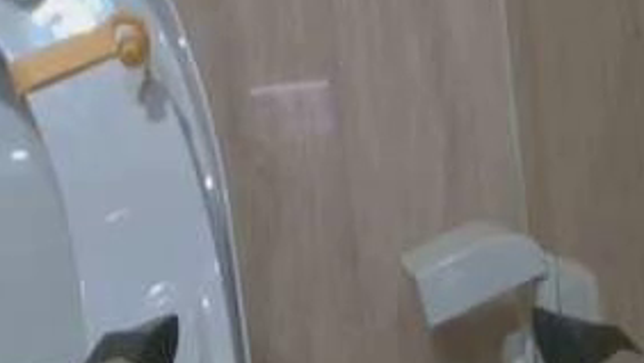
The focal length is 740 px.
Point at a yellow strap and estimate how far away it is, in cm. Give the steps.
Pixel: (124, 39)
Endpoints: (11, 68), (146, 35)
Size in the image = sqrt((146 - 11)^2 + (68 - 35)^2) = 139 px
Physical size: about 8.5 cm
Distance from the camera = focal length * physical size / size in the image = 740 * 8.5 / 139 = 45.3 cm
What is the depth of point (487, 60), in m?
0.76
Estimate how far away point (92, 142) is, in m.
0.43
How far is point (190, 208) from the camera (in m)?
0.40
